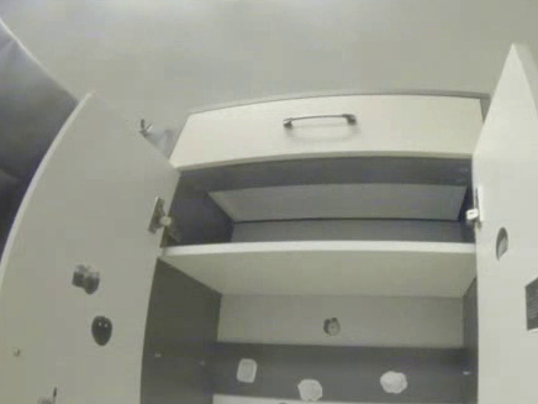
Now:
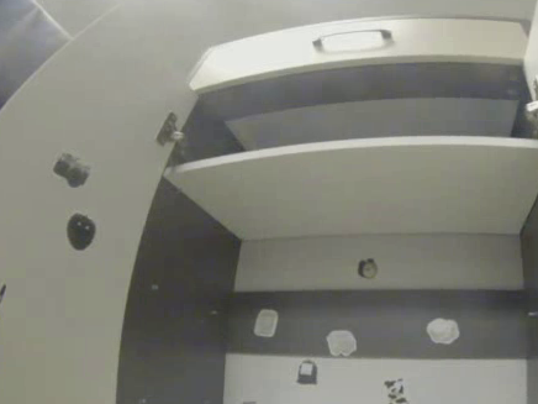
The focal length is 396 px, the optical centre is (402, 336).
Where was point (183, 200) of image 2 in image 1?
[173, 272]
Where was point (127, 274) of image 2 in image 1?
[140, 353]
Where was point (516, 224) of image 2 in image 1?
[459, 290]
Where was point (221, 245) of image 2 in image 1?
[205, 302]
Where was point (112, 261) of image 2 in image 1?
[127, 346]
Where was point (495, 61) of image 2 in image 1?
[448, 155]
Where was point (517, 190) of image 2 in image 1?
[458, 272]
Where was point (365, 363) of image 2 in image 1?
out of view
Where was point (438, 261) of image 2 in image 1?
[391, 322]
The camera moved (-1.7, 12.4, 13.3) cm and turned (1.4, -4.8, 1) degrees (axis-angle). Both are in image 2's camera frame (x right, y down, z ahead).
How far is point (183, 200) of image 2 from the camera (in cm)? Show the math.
In image 1: (173, 272)
Lens distortion: too large to triangulate
Estimated depth ≈ 46.7 cm
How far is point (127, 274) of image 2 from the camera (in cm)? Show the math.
In image 1: (140, 353)
Lens distortion: too large to triangulate
Estimated depth ≈ 36.5 cm
